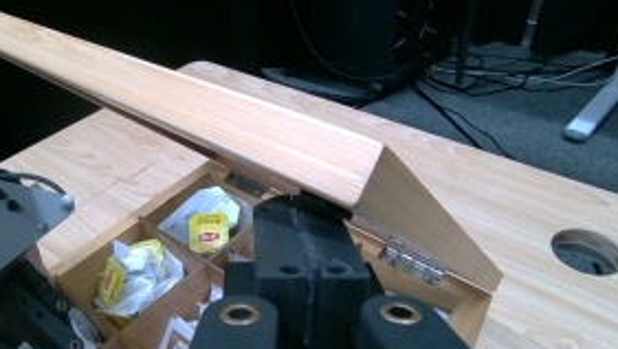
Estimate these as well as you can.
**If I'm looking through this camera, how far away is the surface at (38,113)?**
It's 1050 millimeters away.

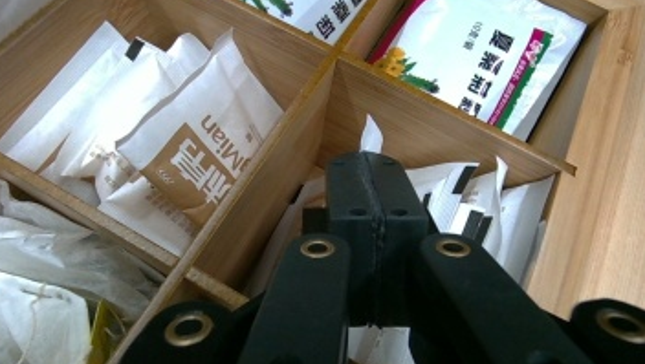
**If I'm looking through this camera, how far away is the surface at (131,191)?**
It's 106 millimeters away.

